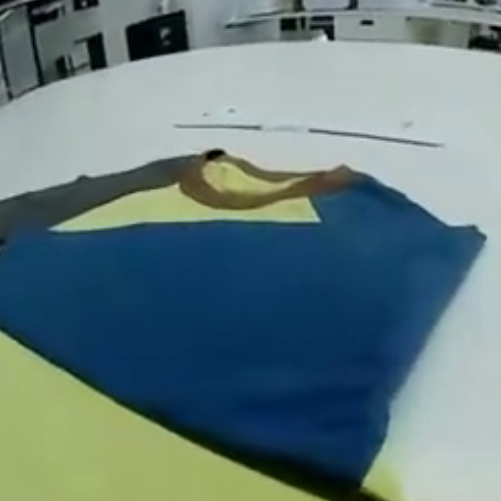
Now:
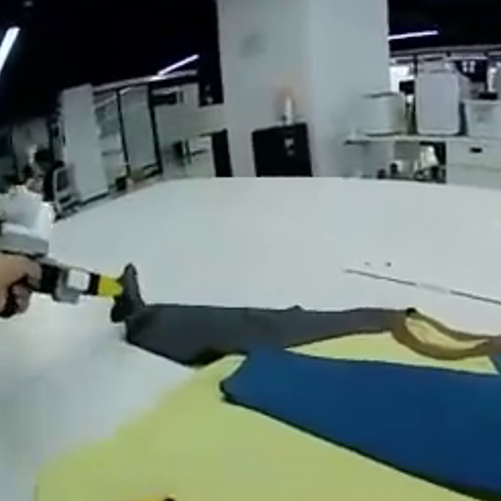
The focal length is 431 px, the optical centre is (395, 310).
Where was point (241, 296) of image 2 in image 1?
[42, 177]
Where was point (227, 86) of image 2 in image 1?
out of view
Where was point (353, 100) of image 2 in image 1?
out of view
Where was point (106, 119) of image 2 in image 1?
out of view
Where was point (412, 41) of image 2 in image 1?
out of view
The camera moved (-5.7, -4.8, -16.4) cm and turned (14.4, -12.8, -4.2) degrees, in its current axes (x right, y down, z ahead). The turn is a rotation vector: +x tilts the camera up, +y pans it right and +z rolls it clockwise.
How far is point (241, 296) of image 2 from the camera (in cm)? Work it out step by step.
Same point in image 1: (42, 177)
Lens distortion: too large to triangulate
Estimated depth: about 57.9 cm
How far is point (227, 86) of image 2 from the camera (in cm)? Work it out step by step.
Same point in image 1: out of view, so can't triangulate
Estimated depth: about 283.9 cm
